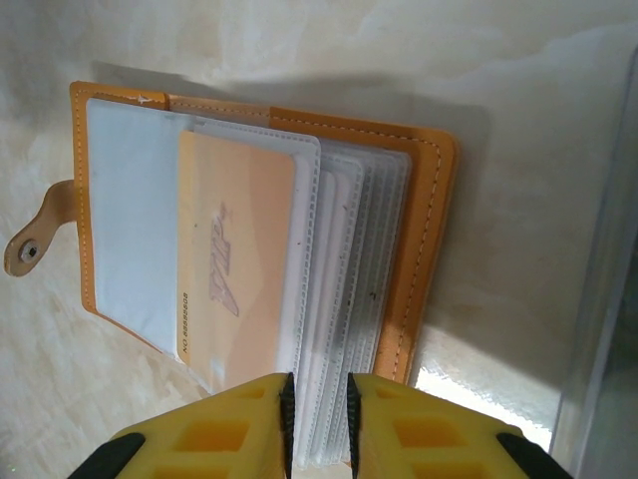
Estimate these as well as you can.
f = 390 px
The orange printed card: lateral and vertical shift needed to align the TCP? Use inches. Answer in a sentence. In the plane at right angles to the fingers, the tool must move to align with the orange printed card by 0.9 inches left and 1.6 inches up.
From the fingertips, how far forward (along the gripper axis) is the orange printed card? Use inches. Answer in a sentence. The forward distance from the fingertips along the gripper's pointing direction to the orange printed card is 1.4 inches.
